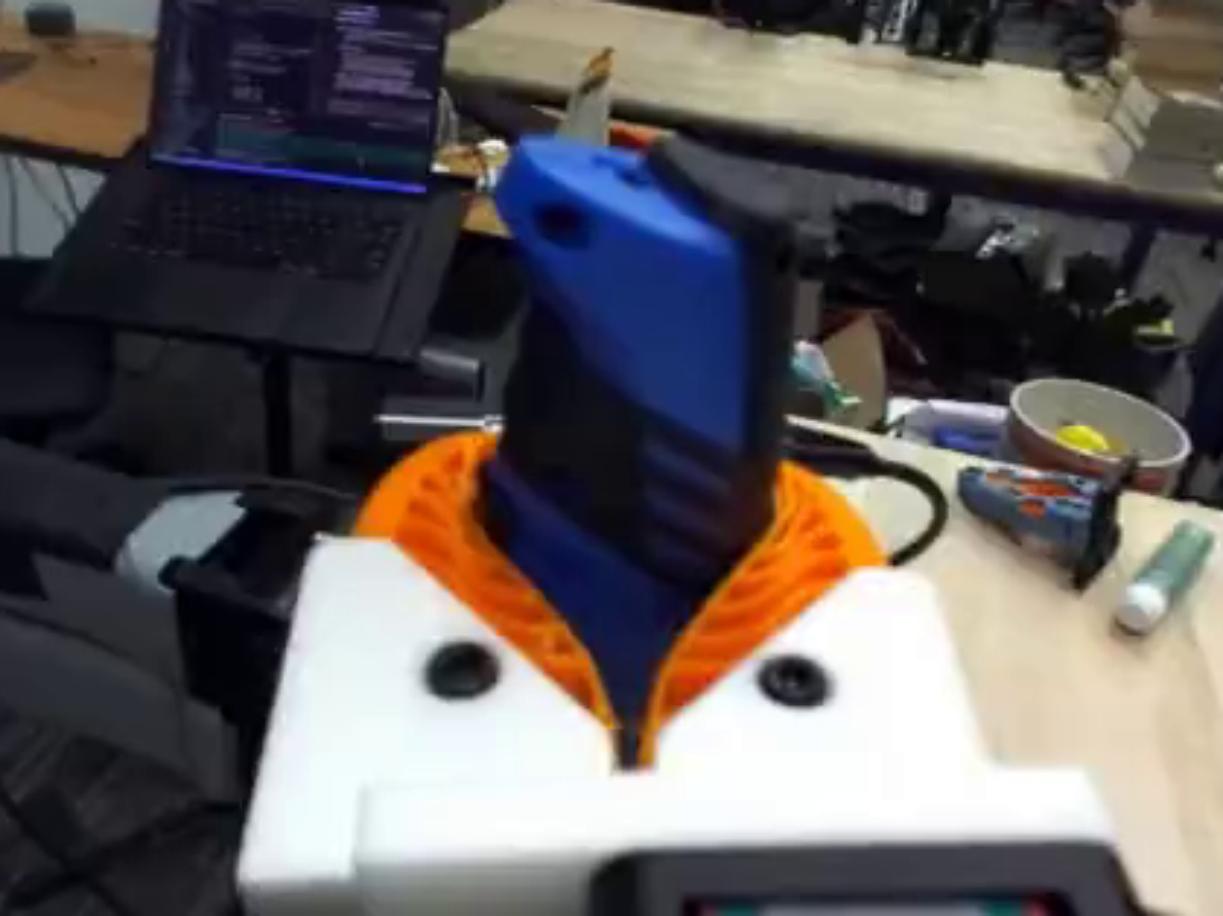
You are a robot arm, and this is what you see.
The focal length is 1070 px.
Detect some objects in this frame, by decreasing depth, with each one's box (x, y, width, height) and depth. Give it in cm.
1. cardboard box: [817, 315, 70, 114]; 116.3 cm
2. green tube: [1115, 522, 99, 114]; 75.5 cm

